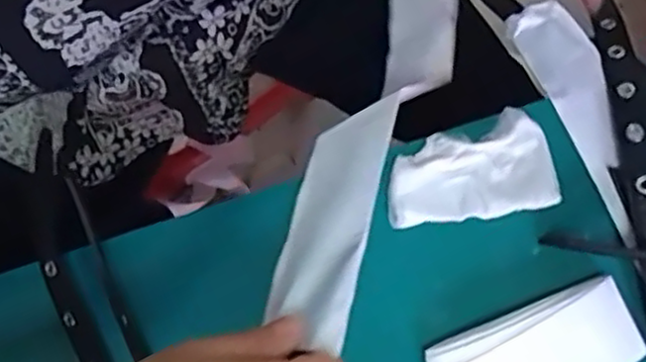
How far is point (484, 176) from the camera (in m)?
0.402
